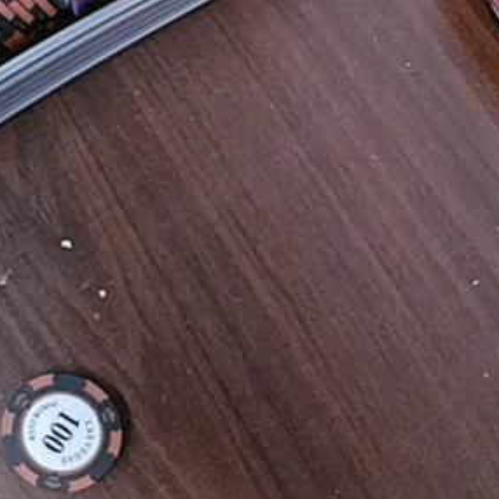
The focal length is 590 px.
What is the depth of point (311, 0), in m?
0.242
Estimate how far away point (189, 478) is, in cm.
19.2
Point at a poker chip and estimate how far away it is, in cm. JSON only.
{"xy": [60, 426], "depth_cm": 18.6}
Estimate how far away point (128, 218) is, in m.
0.211
